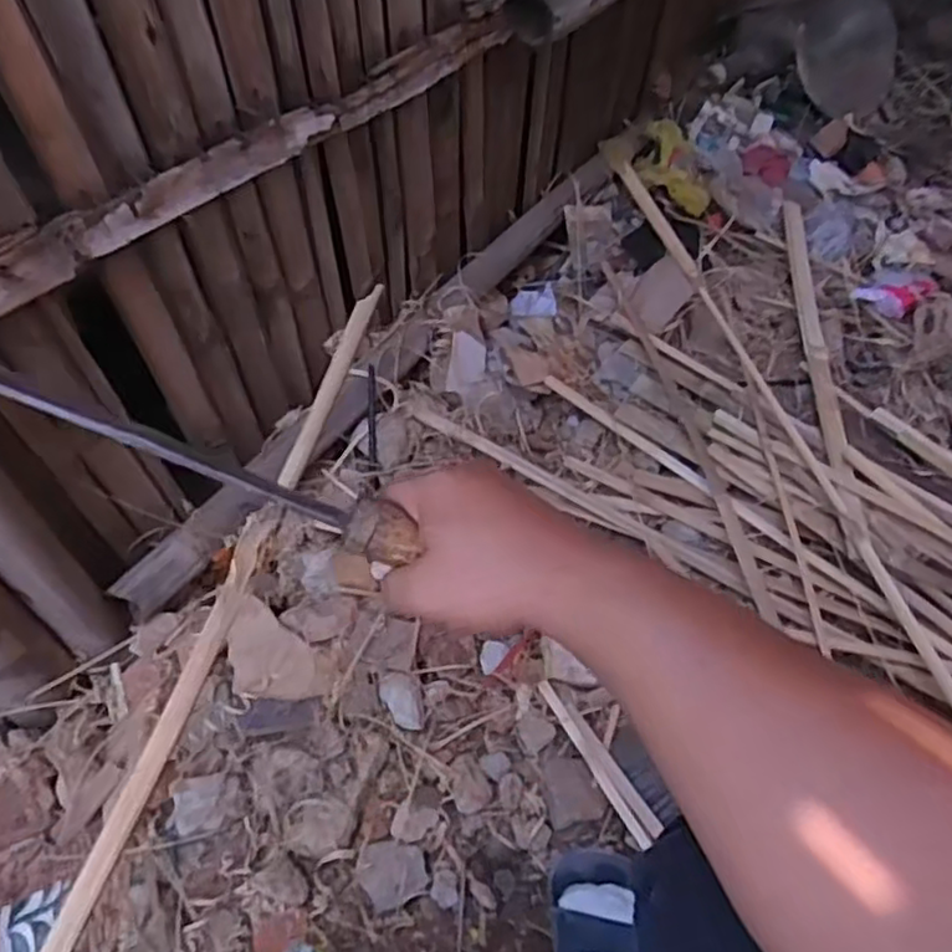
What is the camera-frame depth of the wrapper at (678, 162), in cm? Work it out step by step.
Opposite edges: (649, 124), (699, 217)
Actual size across the view ≈ 14.7 cm
Apparent size = √((699 − 649)² + (217 − 124)²) = 106 px
Focal length ≈ 810 px
Depth = focal length × actual size ÷ apparent size = 810 × 14.7 ÷ 106 = 112.3 cm
